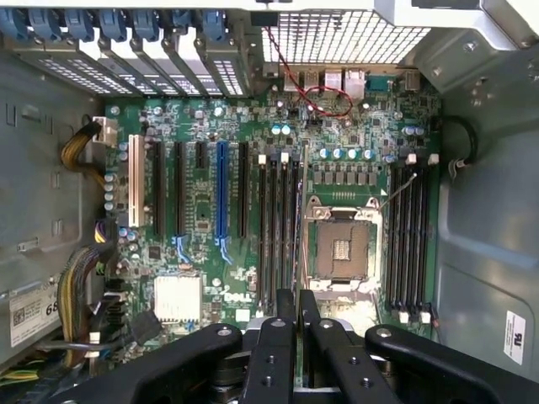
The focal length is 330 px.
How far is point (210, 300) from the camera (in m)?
0.327
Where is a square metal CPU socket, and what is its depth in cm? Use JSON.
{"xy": [341, 241], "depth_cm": 31.9}
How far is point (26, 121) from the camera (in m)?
0.229
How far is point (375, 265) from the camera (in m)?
0.320
